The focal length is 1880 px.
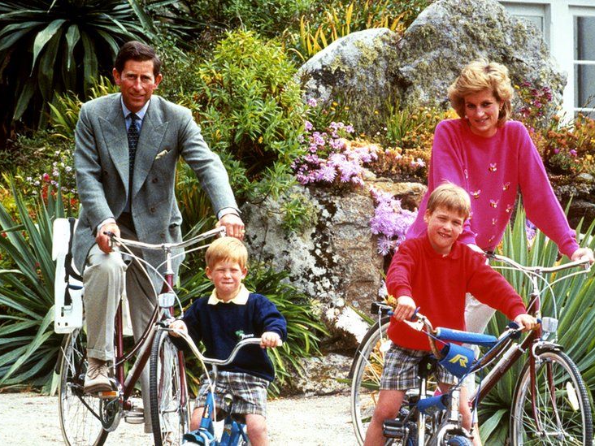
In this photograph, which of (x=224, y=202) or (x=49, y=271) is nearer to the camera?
(x=224, y=202)

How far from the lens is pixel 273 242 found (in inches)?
545

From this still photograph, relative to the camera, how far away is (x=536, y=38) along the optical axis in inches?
738

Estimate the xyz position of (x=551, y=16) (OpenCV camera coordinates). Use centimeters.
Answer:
(302, -245, 2234)

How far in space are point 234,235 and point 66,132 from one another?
10688mm

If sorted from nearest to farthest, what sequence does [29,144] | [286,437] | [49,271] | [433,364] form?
[433,364] → [286,437] → [49,271] → [29,144]

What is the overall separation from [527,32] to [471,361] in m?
12.4

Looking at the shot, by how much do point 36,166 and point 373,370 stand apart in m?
7.75

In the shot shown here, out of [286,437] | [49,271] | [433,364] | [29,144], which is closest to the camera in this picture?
[433,364]

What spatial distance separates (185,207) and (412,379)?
6.97 meters

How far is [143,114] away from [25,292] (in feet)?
16.8

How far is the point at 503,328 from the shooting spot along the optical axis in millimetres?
9620

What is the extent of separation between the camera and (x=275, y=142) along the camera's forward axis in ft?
46.3

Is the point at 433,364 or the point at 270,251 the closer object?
the point at 433,364

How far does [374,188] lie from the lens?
14.5 meters

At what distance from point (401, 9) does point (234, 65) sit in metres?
6.02

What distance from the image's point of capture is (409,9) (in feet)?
68.0

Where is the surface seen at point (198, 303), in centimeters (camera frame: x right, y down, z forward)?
(-37, 30, 706)

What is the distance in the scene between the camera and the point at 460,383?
6.57m

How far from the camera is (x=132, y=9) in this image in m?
20.6

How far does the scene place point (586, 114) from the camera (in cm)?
2249

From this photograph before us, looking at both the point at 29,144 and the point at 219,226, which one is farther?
the point at 29,144

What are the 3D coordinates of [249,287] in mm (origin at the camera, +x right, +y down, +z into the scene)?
(-331, 445, 12904)
